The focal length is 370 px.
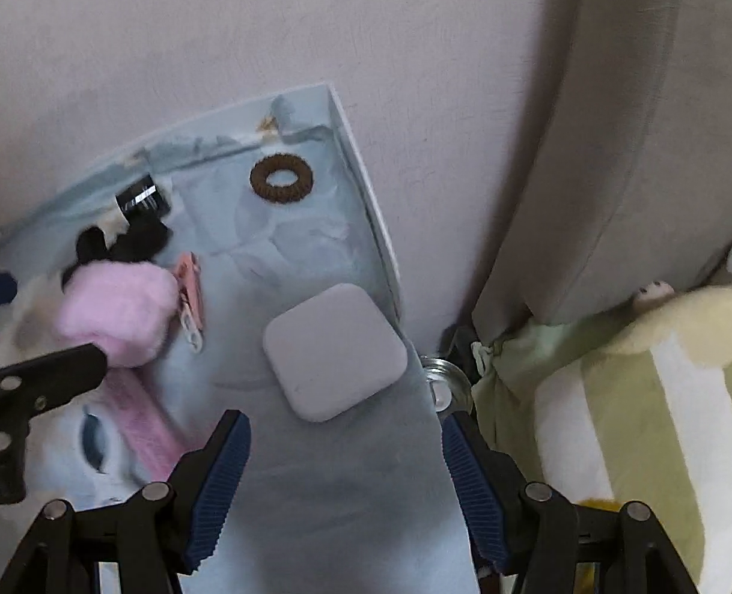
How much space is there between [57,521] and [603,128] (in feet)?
1.12

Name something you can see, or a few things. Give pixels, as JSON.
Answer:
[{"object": "white case", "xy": [335, 359]}, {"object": "grey sofa", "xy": [644, 125]}]

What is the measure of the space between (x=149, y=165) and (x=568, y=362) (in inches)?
18.18

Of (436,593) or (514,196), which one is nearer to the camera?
(436,593)

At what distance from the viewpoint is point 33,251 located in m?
0.23

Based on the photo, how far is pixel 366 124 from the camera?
0.30 meters

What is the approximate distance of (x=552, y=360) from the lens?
38.2 cm

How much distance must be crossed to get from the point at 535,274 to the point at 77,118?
0.48 m

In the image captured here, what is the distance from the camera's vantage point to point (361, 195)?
0.715 ft

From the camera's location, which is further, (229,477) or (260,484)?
(260,484)

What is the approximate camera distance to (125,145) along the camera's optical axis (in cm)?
25.3

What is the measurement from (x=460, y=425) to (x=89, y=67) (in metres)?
0.33

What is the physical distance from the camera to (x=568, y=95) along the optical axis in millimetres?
239

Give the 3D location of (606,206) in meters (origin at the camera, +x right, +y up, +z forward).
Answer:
(0.190, 0.074, 0.242)

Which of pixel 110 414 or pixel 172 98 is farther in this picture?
pixel 172 98

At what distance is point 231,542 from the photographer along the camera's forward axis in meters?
0.13

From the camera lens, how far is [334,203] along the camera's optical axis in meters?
0.24

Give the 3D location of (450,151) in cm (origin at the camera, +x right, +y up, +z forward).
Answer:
(8.5, 14.6, 34.2)
